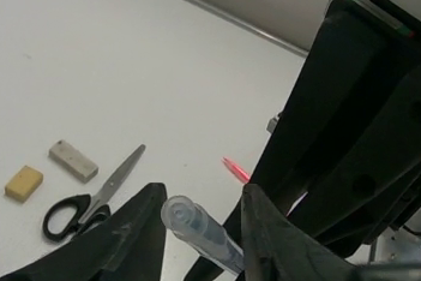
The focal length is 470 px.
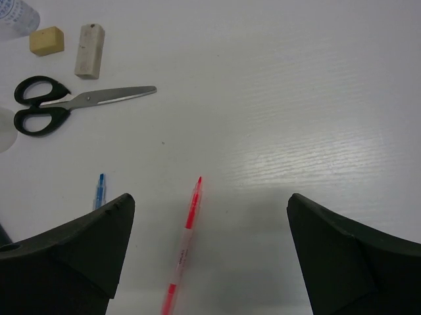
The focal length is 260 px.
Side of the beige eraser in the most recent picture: left.
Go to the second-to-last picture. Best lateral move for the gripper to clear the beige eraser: right.
